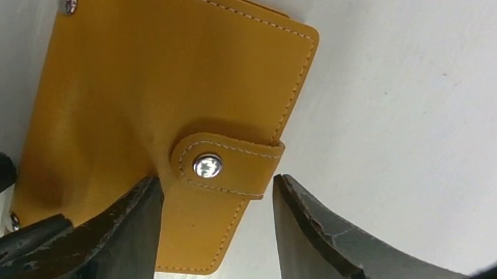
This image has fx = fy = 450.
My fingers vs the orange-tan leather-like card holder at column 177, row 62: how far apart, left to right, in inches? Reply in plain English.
The TCP must translate sideways to align with the orange-tan leather-like card holder at column 177, row 62, by 0.4 in left.
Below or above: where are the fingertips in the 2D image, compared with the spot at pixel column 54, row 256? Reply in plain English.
The fingertips appear above the spot at pixel column 54, row 256 in the 2D image.
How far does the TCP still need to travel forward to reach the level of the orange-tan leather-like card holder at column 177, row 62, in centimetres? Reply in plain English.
The forward distance from the fingertips along the gripper's axis to the orange-tan leather-like card holder at column 177, row 62 is 2.0 cm.
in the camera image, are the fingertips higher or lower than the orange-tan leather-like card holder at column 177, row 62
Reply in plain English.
The fingertips are lower in the camera image.
